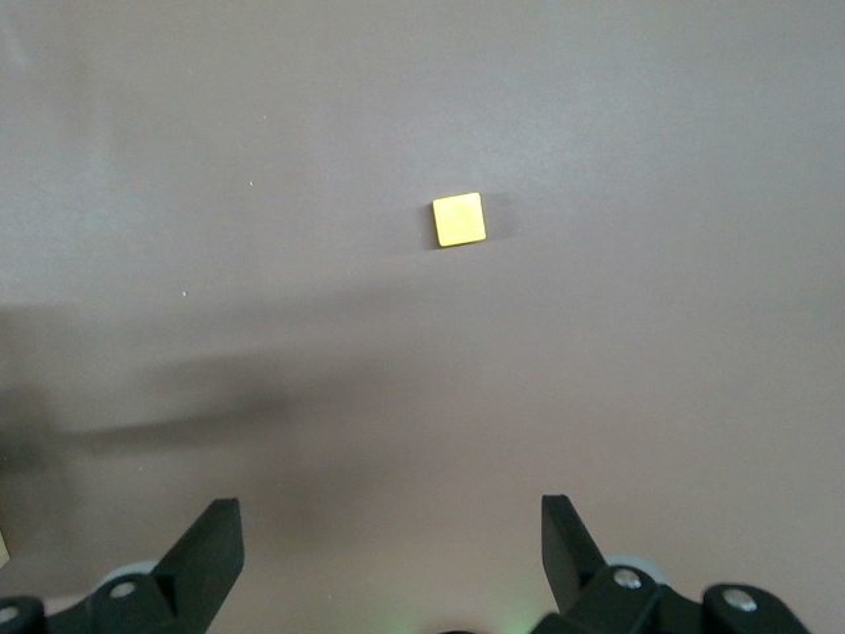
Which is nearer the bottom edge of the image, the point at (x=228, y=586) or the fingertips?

The point at (x=228, y=586).

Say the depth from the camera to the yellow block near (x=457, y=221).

540 millimeters.

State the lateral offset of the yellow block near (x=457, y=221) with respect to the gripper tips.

Right: 48 millimeters.

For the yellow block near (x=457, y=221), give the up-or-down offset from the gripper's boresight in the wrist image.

Up: 118 millimeters.

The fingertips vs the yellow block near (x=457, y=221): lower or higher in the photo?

Lower.

